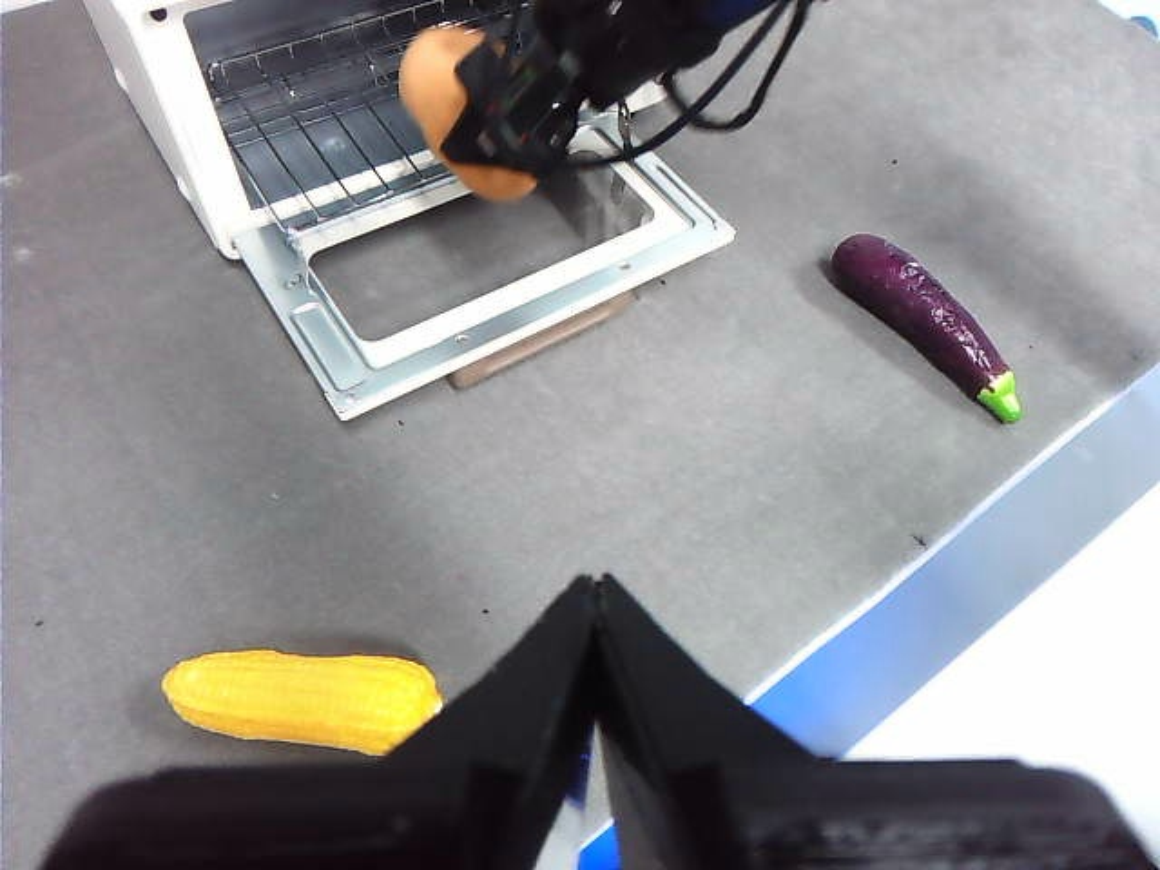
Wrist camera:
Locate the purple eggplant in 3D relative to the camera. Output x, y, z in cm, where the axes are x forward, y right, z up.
(58.2, 20.2, 11.3)
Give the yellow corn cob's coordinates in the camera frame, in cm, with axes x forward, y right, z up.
(39.6, -11.7, -12.8)
